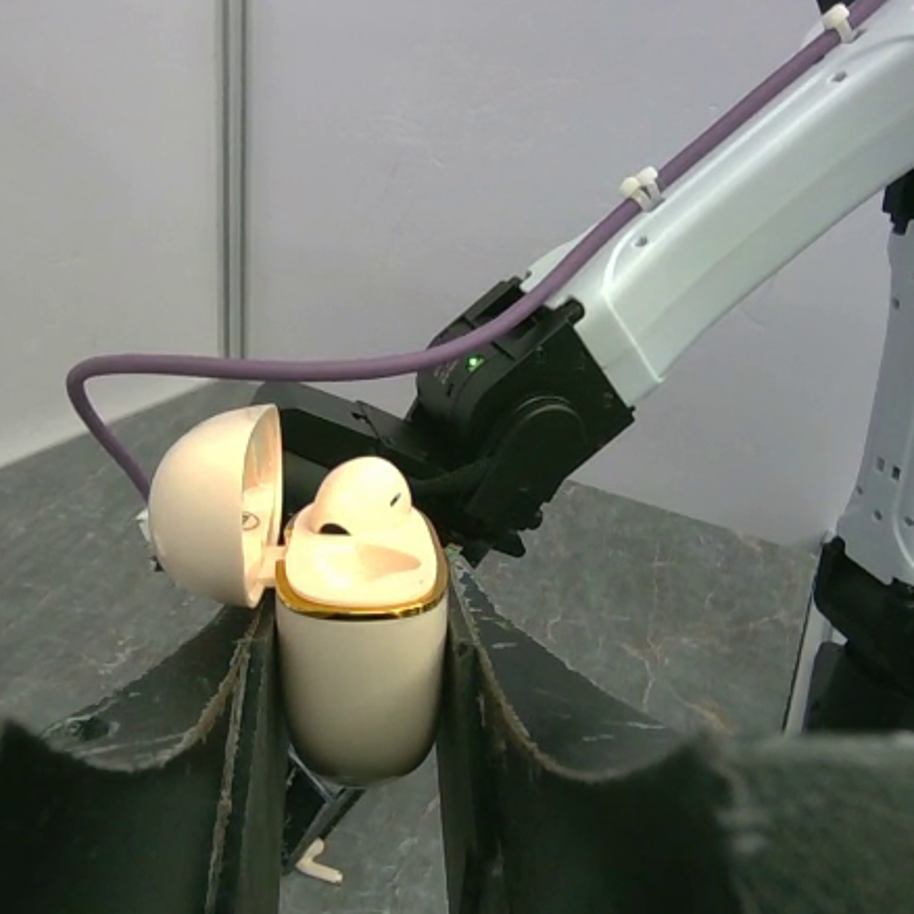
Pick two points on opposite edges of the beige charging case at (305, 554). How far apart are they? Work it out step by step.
Physical span: about 5.3 cm
Endpoints: (208, 420), (434, 731)
Span in pixels = sqrt((434 - 208)^2 + (731 - 420)^2) = 384 px
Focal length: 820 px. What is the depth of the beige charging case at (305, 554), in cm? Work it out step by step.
Depth = focal length * physical span / span in pixels = 820 * 5.3 / 384 = 11.3 cm
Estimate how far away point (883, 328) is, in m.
0.694
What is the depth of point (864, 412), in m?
0.723
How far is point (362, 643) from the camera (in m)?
0.102
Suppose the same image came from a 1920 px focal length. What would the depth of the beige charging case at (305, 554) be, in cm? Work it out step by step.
Depth = focal length * physical span / span in pixels = 1920 * 5.3 / 384 = 26.5 cm
